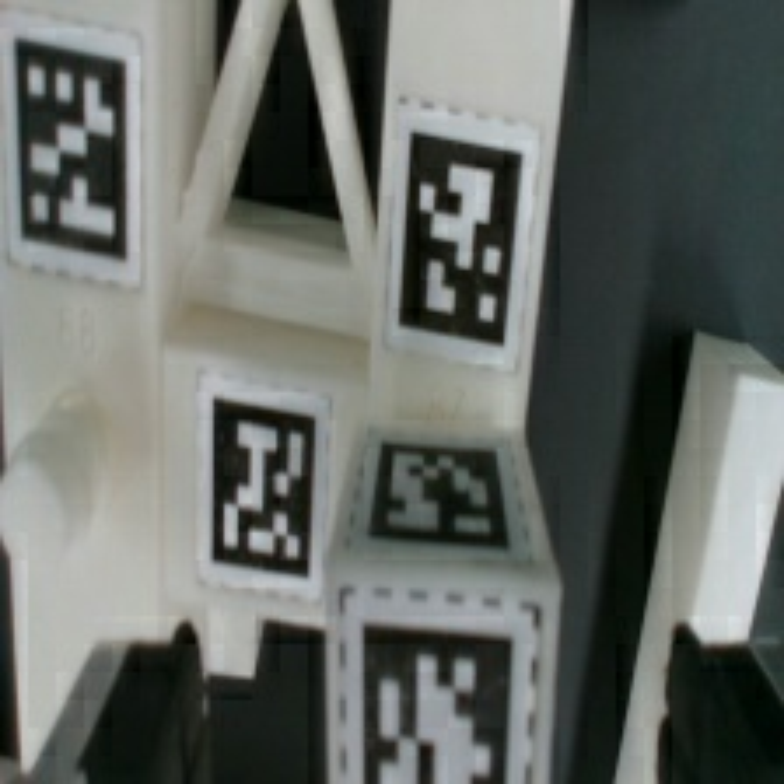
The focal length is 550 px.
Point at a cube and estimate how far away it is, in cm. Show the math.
Position in the image: (446, 582)
Opposite edges: (330, 605), (558, 605)
Span in pixels = 558 - 330 = 228 px
Physical span ≈ 2.8 cm
Distance from the camera = focal length × physical span / span in pixels = 550 × 2.8 / 228 = 6.8 cm
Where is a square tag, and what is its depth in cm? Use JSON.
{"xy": [71, 92], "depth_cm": 10.1}
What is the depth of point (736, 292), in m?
0.200
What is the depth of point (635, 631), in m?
0.223
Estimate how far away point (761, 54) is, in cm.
18.6
